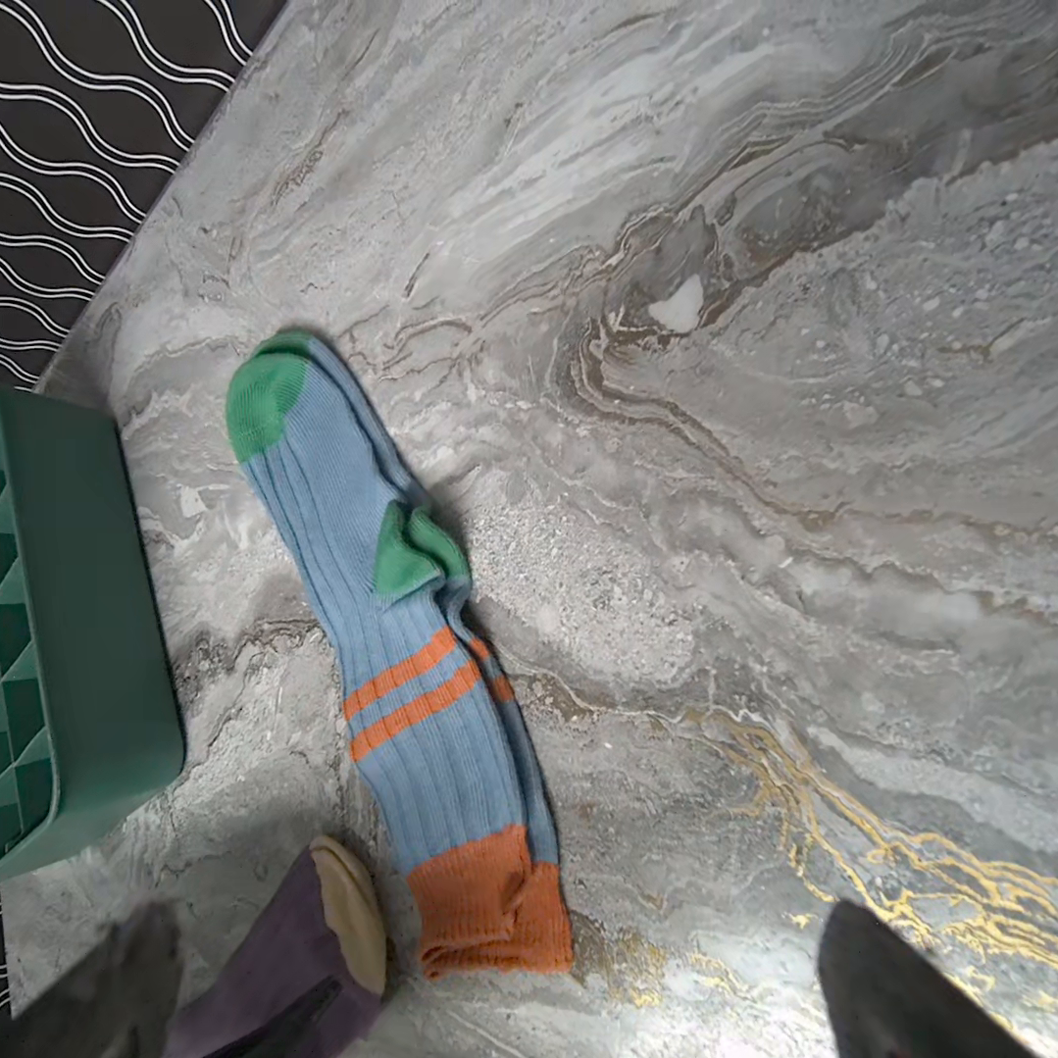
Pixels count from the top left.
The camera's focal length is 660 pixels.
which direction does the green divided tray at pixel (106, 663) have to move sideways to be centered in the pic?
right

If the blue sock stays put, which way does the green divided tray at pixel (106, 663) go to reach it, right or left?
right

